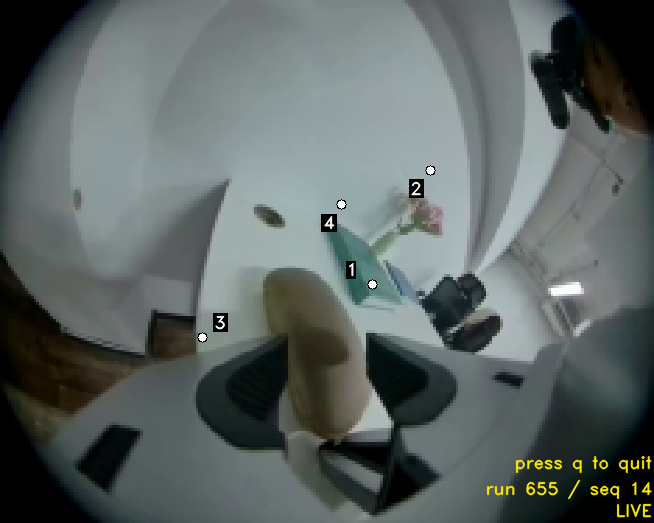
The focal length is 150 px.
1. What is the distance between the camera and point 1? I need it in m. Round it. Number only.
0.30
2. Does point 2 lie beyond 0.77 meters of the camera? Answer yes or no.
No
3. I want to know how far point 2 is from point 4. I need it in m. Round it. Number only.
0.34
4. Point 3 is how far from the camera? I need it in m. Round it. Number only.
0.10
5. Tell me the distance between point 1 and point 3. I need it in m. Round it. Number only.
0.28
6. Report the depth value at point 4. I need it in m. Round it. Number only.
0.43
